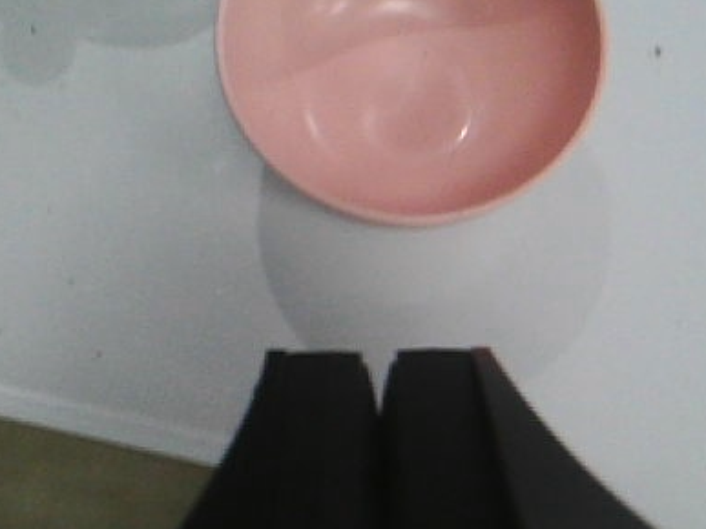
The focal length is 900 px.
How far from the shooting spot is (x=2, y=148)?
13.86 inches

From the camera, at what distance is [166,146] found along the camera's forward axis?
1.162ft

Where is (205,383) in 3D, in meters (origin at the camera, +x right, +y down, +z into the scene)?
(-0.053, 0.043, 0.332)

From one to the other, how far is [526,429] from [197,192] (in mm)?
273

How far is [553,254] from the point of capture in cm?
34.6

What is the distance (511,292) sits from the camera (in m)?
0.342

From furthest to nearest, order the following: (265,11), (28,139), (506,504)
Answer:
(28,139) → (265,11) → (506,504)

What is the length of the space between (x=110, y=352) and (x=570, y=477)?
271 millimetres

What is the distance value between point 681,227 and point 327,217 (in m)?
0.137

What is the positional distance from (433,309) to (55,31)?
0.191 meters

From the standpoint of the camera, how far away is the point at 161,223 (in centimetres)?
34.7

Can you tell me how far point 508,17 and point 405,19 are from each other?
0.134 feet

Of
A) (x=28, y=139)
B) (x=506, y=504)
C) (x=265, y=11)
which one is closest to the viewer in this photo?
(x=506, y=504)

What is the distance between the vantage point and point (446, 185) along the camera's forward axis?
1.109 feet

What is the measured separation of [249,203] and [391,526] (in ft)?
0.891

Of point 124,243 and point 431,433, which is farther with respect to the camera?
point 124,243

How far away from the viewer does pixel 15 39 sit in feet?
1.193

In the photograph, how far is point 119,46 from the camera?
36.4cm

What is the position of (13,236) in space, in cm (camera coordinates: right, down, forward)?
(-12.8, -1.1, 34.4)

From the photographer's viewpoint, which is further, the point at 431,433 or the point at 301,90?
the point at 301,90

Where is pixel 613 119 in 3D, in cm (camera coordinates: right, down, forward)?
(10.6, -5.9, 36.0)

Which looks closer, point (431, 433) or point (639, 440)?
point (431, 433)

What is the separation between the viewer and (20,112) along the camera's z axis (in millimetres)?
356
